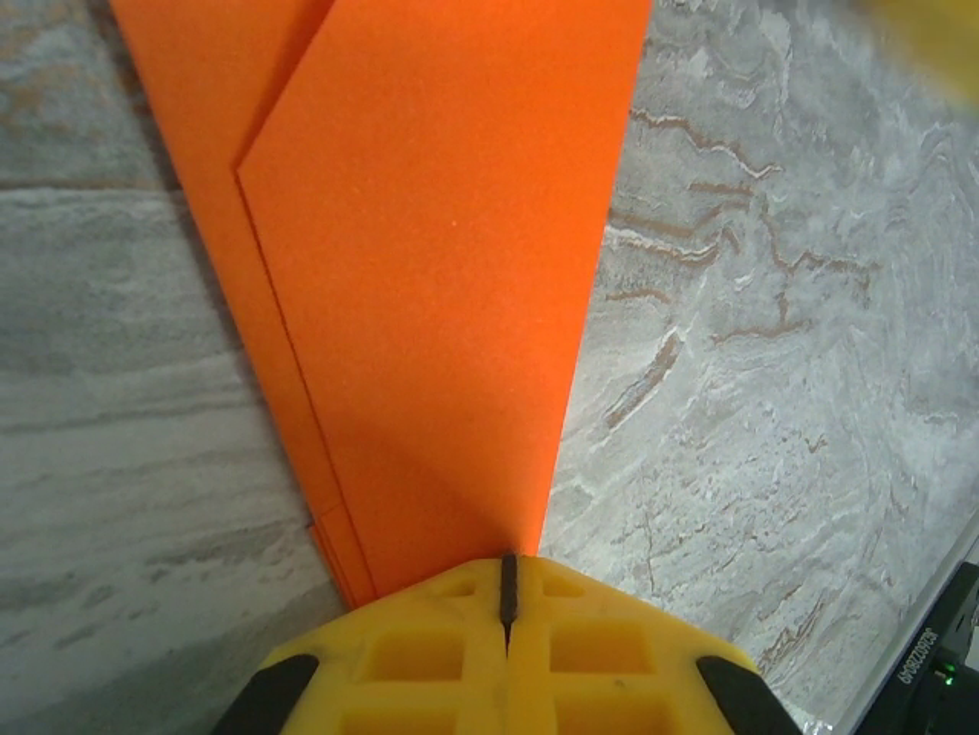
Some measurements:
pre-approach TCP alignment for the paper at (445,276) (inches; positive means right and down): (-0.3, -2.0)
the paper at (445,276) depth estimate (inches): 2.8
